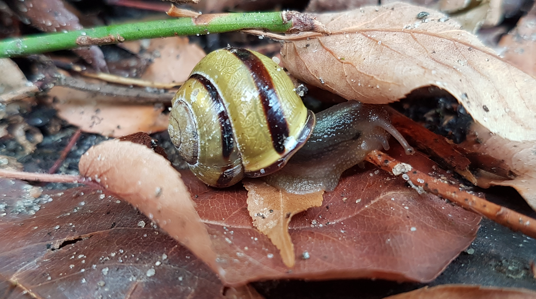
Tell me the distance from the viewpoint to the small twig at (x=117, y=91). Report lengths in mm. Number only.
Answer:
66
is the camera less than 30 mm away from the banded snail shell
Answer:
No
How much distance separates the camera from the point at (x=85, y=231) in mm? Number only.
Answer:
47
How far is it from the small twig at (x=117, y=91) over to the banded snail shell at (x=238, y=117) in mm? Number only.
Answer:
28
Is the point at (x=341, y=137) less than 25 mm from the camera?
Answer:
No
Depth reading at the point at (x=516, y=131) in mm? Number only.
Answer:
44
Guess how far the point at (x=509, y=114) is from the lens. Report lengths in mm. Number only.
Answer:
45
